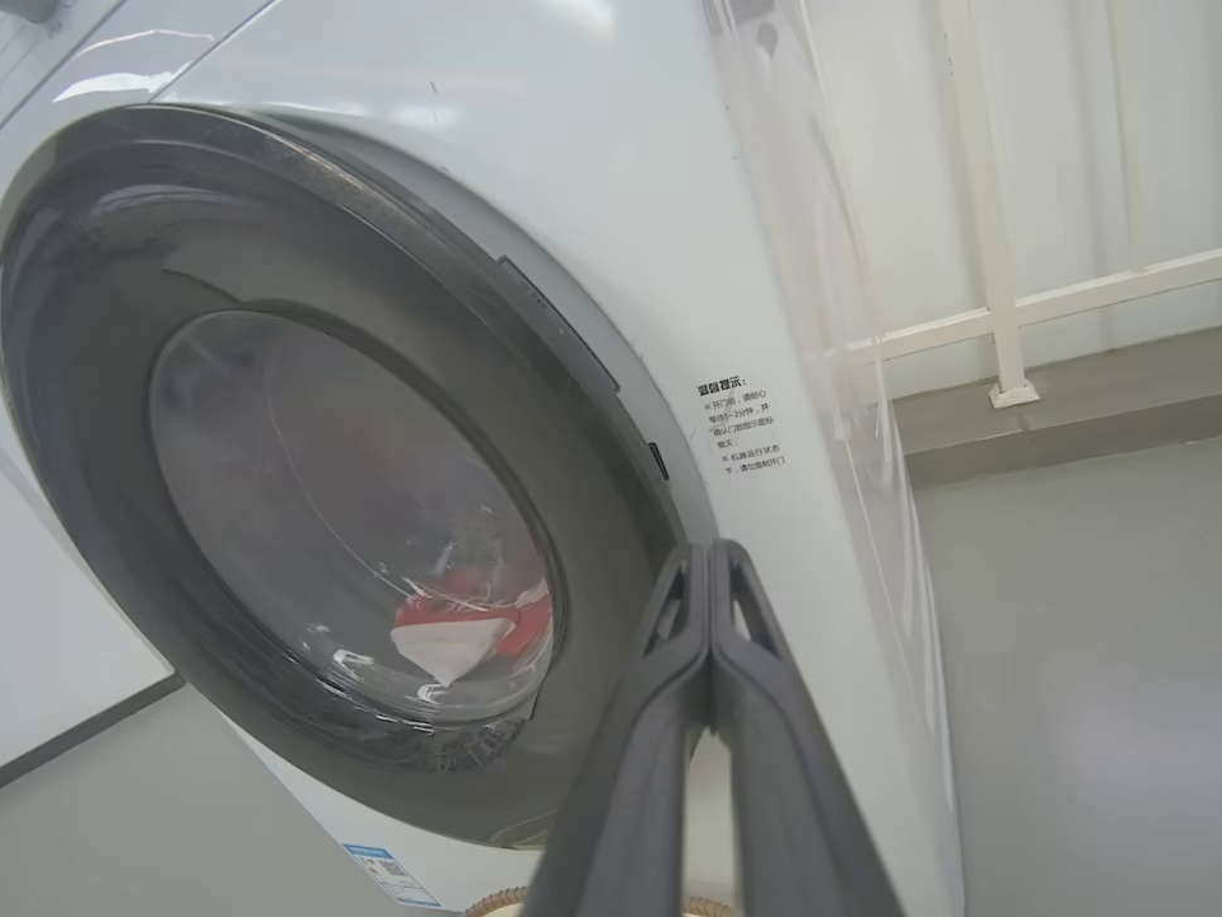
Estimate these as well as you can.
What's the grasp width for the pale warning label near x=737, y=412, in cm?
about 3 centimeters
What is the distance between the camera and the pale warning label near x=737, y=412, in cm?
about 27 centimeters
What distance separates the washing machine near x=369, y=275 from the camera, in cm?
about 24 centimeters
